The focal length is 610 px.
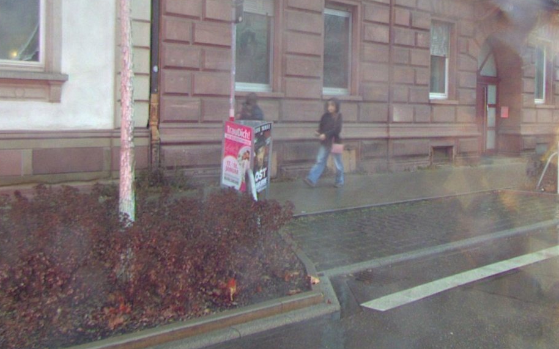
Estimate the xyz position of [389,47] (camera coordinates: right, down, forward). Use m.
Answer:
(2.53, -2.79, 13.72)

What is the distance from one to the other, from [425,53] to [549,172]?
400 centimetres

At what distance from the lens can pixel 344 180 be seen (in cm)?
1254

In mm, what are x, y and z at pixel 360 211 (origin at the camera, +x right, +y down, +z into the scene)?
(1226, 536, 9275)

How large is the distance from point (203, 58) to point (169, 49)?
0.72 metres

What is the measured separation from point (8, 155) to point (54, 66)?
1419 millimetres

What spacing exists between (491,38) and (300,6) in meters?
8.28

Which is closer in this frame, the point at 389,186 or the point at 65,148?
the point at 65,148

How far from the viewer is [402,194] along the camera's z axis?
10499 mm

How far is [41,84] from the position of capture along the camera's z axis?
879cm

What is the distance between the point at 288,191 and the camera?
33.6 feet

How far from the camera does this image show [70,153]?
29.9 ft

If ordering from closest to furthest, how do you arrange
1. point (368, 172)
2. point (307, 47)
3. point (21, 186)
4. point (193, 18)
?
point (21, 186) → point (193, 18) → point (307, 47) → point (368, 172)

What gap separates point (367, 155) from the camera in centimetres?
1342

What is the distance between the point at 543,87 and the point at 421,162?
749 cm

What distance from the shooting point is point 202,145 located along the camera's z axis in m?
10.6

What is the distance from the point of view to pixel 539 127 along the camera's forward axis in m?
18.4

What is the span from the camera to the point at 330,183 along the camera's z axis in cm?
1120

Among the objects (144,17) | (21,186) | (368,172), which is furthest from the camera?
(368,172)

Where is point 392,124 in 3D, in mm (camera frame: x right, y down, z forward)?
(2600, -1100, 13914)

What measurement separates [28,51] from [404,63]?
333 inches

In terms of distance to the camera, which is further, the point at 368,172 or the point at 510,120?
the point at 510,120

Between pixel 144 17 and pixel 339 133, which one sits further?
pixel 339 133
